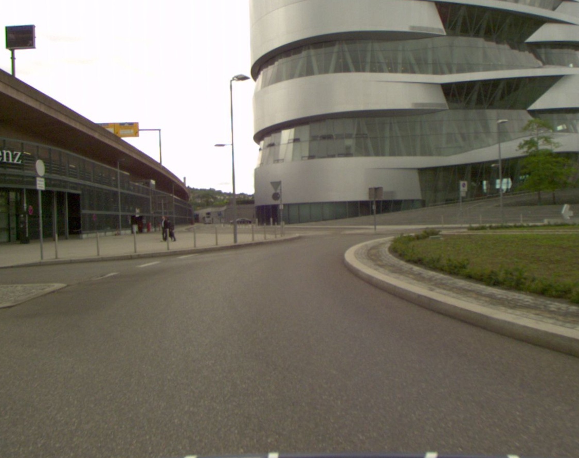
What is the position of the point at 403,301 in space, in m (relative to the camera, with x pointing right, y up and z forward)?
(1.78, -1.15, 7.51)

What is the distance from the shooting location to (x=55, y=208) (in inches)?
1460

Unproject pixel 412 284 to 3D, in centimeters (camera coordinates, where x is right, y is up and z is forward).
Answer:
(225, -104, 885)

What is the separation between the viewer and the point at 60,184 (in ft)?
115

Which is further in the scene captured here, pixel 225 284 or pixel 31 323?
pixel 225 284

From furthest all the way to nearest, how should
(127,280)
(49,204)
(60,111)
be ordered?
(49,204) → (60,111) → (127,280)

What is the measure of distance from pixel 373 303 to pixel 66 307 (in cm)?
581

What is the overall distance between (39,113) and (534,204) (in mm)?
62637

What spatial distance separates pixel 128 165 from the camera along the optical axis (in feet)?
234

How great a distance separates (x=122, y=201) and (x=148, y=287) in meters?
41.7

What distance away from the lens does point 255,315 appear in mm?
7596

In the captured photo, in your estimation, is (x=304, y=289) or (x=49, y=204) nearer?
(x=304, y=289)

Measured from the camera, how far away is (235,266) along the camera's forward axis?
48.5 feet

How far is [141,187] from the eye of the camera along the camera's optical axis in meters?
60.6

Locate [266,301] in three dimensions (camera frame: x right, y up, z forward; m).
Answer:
(-0.45, -1.31, 8.52)

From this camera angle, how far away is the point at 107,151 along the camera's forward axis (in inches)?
2246

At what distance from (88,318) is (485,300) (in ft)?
21.4

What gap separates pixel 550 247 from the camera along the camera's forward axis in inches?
512

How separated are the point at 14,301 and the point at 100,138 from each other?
1687 inches

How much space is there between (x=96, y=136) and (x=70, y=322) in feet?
146

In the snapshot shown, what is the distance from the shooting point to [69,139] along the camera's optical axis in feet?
156

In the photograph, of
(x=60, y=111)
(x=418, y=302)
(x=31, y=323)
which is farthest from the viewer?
(x=60, y=111)

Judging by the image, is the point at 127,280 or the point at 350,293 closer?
the point at 350,293
